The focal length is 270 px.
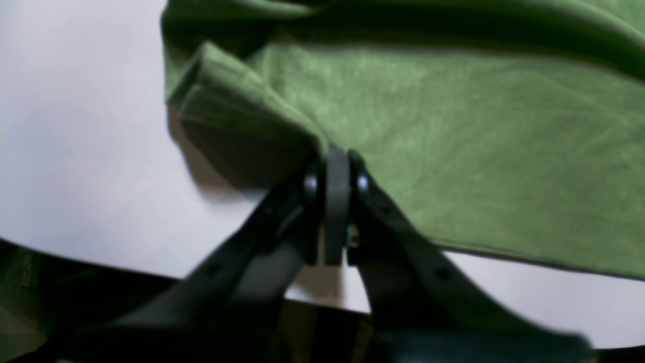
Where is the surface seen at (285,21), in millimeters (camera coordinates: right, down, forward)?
(-20, -77, 129)

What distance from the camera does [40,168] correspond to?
0.114 meters

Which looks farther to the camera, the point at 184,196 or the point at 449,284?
the point at 184,196

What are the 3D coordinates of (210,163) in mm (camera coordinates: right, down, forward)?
(-54, -9, 125)

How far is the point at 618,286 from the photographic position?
17.2cm

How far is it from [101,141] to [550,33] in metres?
0.234

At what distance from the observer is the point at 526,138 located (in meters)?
0.160

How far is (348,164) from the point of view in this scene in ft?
0.350

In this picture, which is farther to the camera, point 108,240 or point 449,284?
point 108,240

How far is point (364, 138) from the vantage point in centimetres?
14.3

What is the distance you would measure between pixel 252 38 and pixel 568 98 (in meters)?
0.184

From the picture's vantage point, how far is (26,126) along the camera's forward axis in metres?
0.113

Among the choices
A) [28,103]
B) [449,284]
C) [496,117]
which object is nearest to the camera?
[449,284]

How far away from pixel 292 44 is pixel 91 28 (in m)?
0.086

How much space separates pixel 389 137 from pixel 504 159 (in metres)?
0.071

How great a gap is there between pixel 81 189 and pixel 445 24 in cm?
19.0

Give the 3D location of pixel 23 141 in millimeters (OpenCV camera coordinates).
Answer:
(-129, -18, 113)

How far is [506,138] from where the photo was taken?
157 millimetres

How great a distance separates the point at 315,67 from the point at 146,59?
0.077 meters

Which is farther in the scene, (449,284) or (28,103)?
(28,103)

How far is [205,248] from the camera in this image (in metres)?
0.124

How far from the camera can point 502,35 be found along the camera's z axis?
0.491ft

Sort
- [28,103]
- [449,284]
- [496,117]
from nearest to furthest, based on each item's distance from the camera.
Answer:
1. [449,284]
2. [28,103]
3. [496,117]
